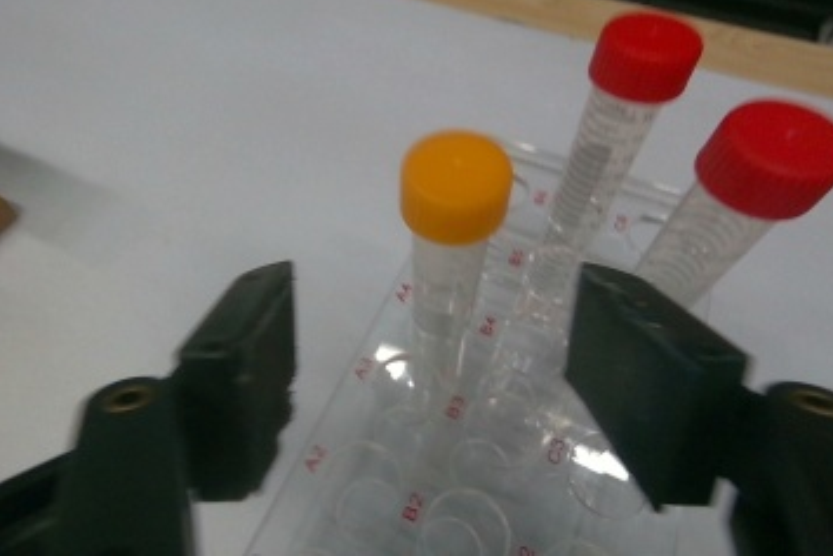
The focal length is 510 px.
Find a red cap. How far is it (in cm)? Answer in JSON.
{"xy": [648, 50], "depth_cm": 10.4}
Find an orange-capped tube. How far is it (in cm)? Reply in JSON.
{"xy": [457, 166], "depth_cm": 9.3}
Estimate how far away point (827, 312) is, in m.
0.21
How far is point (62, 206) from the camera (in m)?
0.25
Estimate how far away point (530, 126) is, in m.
0.28
